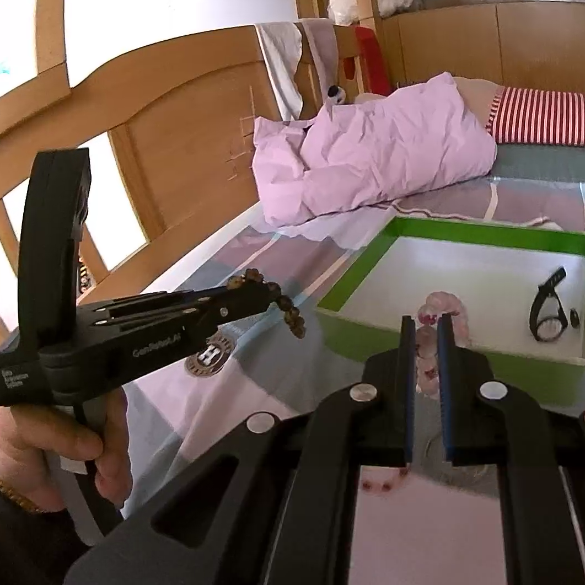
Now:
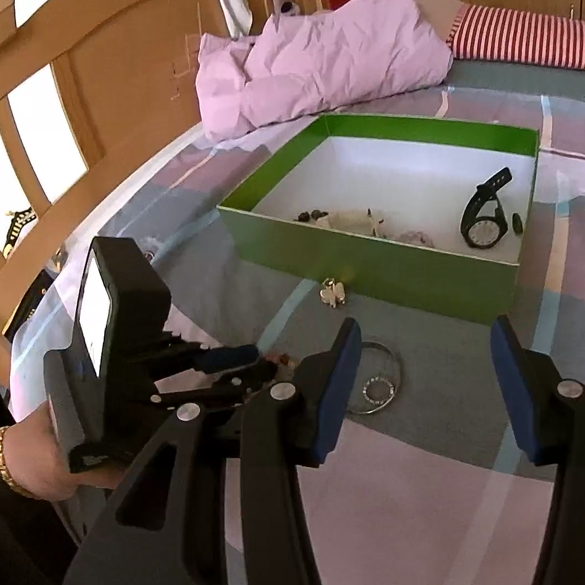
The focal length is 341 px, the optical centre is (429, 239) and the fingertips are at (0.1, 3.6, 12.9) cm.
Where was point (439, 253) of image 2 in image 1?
[523, 357]
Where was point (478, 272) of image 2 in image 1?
[556, 369]
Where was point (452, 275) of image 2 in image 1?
[534, 373]
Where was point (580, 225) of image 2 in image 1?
out of view
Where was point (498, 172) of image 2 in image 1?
[555, 272]
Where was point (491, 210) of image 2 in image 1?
[554, 310]
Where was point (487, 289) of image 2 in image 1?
[562, 382]
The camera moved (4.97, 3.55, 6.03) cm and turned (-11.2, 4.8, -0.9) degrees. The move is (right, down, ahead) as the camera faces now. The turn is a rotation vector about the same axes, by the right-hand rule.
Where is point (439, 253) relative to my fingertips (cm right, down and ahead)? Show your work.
Match in image 1: (523, 357)
Lens distortion: too large to triangulate
Estimated depth ≈ 21.5 cm
Right of the camera = (x - centre x) · depth / focal length = (439 - 429) · 21.5 / 341 = 0.6 cm
Down from the camera = (y - centre y) · depth / focal length = (253 - 239) · 21.5 / 341 = 0.9 cm
From the fingertips = (right, down, depth) - fingertips = (0.6, 0.9, 21.5) - (0.1, 3.6, 12.9) = (0.5, -2.7, 8.6) cm
Would the fingertips close on that exact spot? no
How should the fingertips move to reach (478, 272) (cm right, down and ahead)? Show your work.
Match in image 1: (556, 369)
Lens distortion: too large to triangulate
Estimated depth ≈ 21.7 cm
Right of the camera = (x - centre x) · depth / focal length = (478 - 429) · 21.7 / 341 = 3.1 cm
Down from the camera = (y - centre y) · depth / focal length = (272 - 239) · 21.7 / 341 = 2.1 cm
From the fingertips = (right, down, depth) - fingertips = (3.1, 2.1, 21.7) - (0.1, 3.6, 12.9) = (3.0, -1.5, 8.8) cm
Would the fingertips close on that exact spot? no
